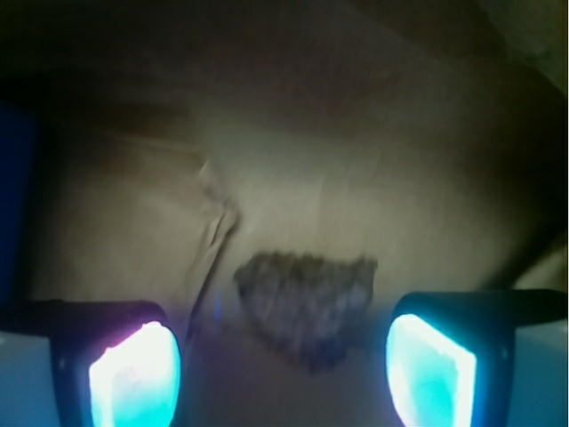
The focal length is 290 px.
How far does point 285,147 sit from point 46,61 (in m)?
0.082

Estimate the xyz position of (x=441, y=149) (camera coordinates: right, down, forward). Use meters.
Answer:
(0.063, -0.026, 0.106)

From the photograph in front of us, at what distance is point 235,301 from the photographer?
101mm

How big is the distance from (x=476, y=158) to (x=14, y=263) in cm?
16.7

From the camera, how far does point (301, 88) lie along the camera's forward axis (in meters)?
0.099

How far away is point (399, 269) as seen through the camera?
0.353 feet

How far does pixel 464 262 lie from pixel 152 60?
0.133m

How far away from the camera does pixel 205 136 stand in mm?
103

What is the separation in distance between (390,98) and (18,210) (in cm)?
12.8

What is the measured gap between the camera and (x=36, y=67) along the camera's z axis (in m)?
0.084

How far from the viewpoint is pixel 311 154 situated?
0.106 meters

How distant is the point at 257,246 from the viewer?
0.339 feet

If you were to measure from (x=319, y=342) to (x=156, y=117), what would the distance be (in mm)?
97

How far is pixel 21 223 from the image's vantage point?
9.0cm

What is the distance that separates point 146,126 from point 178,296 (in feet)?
0.195

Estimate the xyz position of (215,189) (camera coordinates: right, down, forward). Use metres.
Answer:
(-0.019, -0.010, 0.102)

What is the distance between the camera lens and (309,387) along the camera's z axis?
10.1 centimetres

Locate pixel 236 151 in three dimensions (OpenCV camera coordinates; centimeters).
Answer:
(-1.2, -2.4, 10.4)
